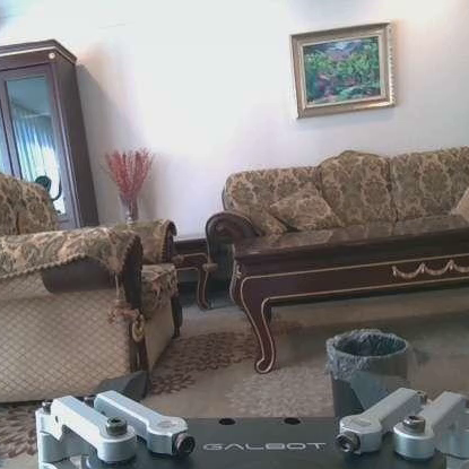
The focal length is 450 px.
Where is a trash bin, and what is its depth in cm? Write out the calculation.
Pixel: (368, 361)
Endpoints: (331, 376), (410, 363)
Size in pixels = √((410 − 331)² + (376 − 363)²) = 80 px
Real size ≈ 21.3 cm
Distance from the camera = focal length × real size / size in pixels = 450 × 21.3 / 80 = 119.8 cm
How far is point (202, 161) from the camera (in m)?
3.743
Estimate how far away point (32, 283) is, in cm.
148.2
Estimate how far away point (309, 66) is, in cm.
356.4
